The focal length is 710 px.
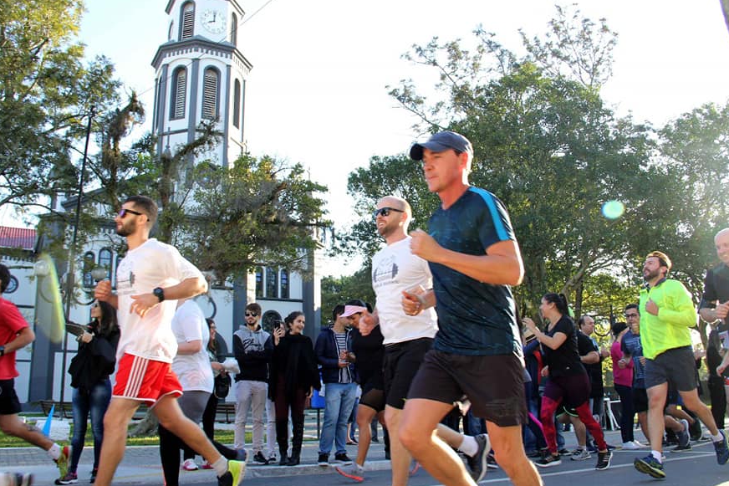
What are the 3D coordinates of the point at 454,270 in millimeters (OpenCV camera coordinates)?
(450, 138, 3550)

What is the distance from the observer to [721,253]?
643cm

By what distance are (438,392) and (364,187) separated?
94.0ft

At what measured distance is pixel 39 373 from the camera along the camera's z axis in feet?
135

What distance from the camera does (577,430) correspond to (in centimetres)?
942

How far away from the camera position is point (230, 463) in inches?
189

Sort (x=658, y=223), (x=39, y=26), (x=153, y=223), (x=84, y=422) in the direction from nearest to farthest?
(x=153, y=223)
(x=84, y=422)
(x=39, y=26)
(x=658, y=223)

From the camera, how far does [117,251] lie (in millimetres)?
21453

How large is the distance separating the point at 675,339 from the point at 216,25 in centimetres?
4912

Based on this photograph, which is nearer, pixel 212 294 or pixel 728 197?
pixel 728 197

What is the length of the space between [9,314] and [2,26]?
15.5 m

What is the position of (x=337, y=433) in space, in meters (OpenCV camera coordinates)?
(-0.36, 2.55, 9.45)

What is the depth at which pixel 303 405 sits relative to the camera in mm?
8898

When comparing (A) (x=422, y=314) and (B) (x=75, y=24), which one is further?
(B) (x=75, y=24)

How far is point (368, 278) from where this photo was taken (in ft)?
115

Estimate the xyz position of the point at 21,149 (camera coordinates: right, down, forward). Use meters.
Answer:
(-8.77, -2.39, 18.06)

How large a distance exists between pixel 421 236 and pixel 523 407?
0.96 metres

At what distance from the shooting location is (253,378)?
9106 mm

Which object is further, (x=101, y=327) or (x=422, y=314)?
(x=101, y=327)

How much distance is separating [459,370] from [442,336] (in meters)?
0.22

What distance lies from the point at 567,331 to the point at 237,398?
13.9ft

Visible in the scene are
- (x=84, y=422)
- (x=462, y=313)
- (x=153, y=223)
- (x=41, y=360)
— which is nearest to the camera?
(x=462, y=313)

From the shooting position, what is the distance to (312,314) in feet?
166
